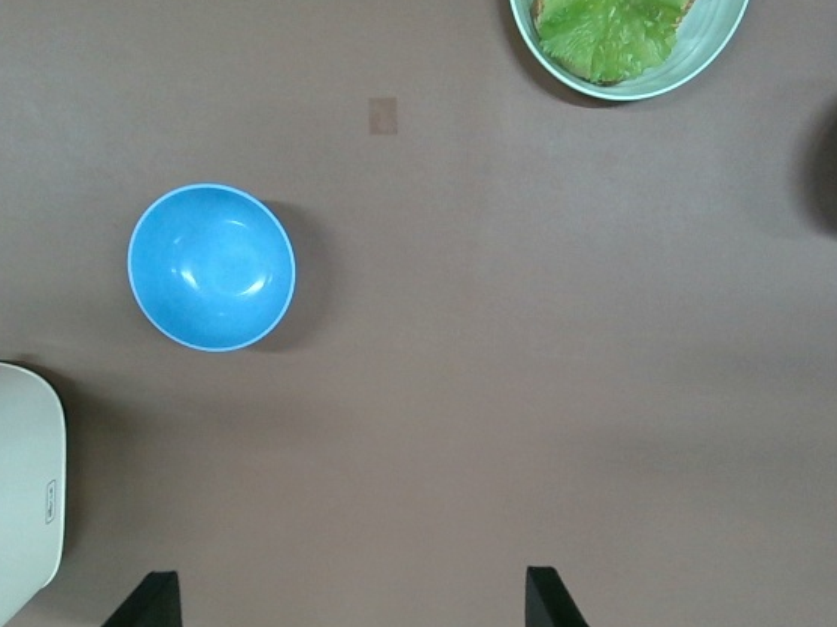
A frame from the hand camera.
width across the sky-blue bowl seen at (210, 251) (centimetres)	13.1
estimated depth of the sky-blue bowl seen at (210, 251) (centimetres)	50.9
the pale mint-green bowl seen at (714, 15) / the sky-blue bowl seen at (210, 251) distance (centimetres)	46.2
